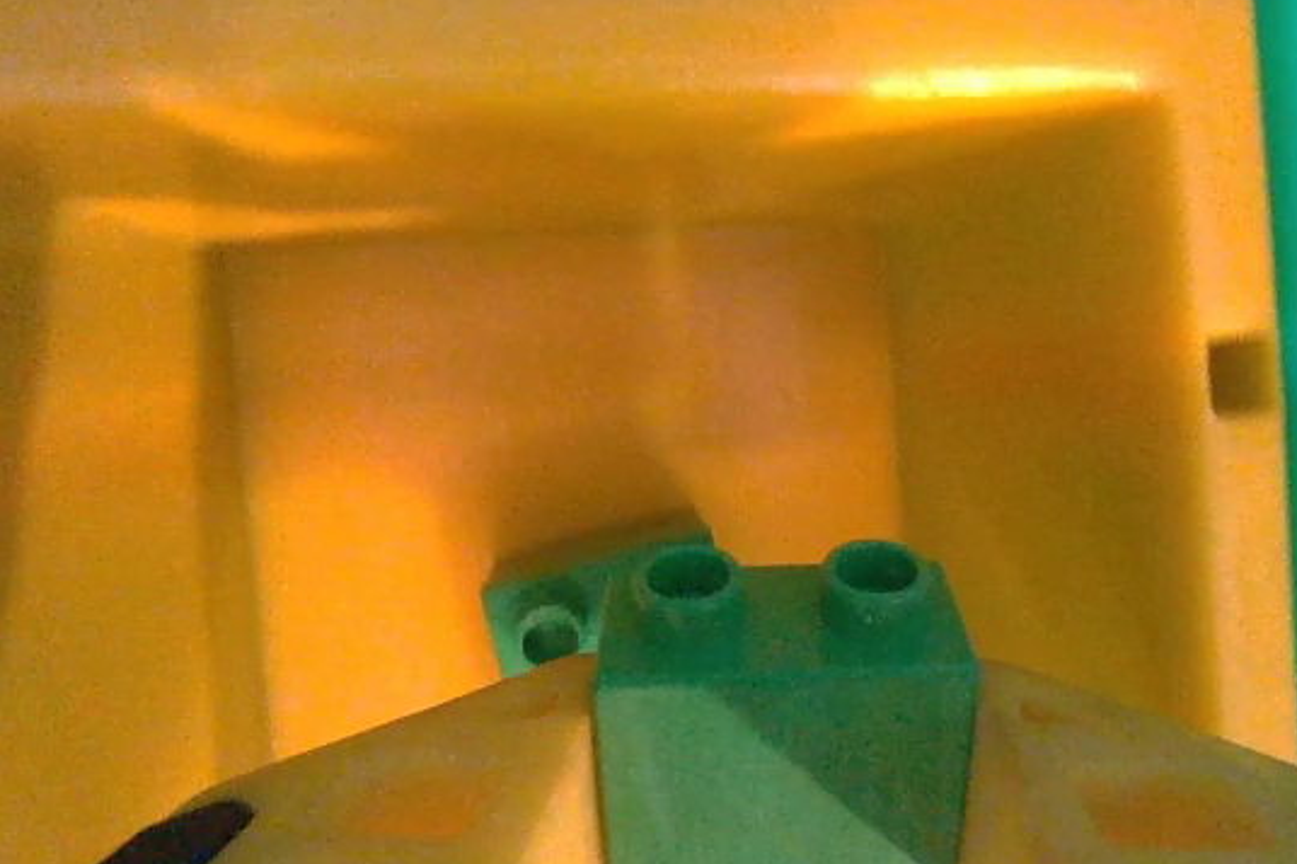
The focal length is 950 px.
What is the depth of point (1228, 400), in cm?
8.0
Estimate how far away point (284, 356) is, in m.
0.13
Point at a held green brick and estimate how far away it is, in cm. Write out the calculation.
Pixel: (785, 756)
Edge pixels: (596, 745), (973, 745)
Apparent size = 973 − 596 = 377 px
Real size ≈ 3.1 cm
Depth = focal length × real size / apparent size = 950 × 3.1 / 377 = 7.8 cm
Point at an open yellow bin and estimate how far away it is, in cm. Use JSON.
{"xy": [1063, 272], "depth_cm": 9.6}
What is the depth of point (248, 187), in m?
0.10
